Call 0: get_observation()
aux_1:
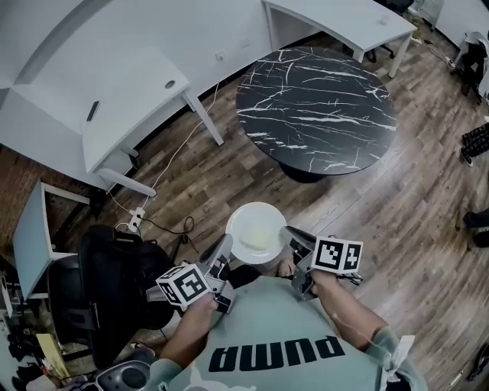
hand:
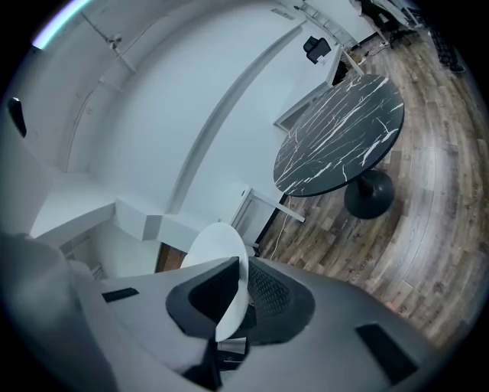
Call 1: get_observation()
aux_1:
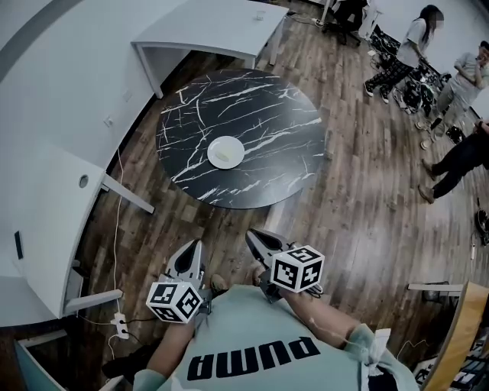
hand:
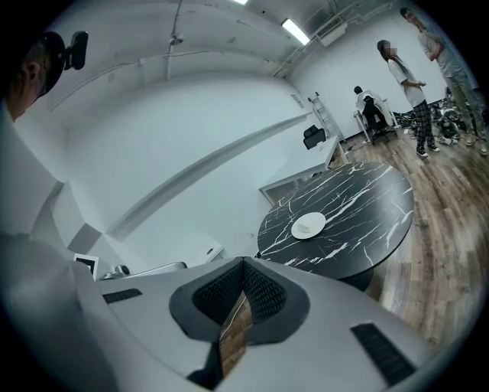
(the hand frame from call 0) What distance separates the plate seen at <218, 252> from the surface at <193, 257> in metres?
0.054 meters
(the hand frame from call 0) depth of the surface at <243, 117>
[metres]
1.380 meters
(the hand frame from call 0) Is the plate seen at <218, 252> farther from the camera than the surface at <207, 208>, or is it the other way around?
The surface at <207, 208>
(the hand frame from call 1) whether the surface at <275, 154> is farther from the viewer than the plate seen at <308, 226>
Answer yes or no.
Yes
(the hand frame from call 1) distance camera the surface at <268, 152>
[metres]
1.909 meters
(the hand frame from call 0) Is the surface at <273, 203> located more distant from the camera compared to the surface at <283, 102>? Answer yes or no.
No
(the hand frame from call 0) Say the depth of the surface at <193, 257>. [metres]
0.166 meters
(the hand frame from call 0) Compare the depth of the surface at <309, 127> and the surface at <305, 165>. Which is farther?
The surface at <309, 127>
